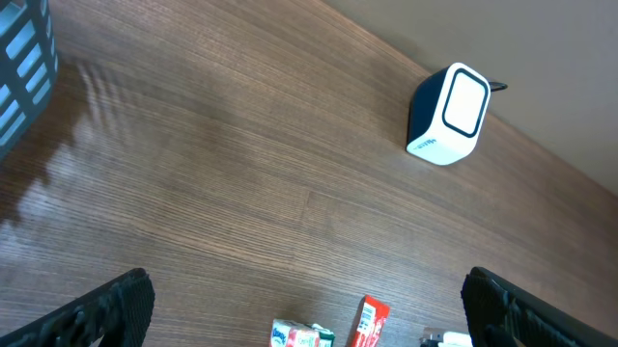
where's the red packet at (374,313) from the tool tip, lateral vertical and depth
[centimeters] 7.7 cm right / 24.0 cm down / 19.0 cm forward
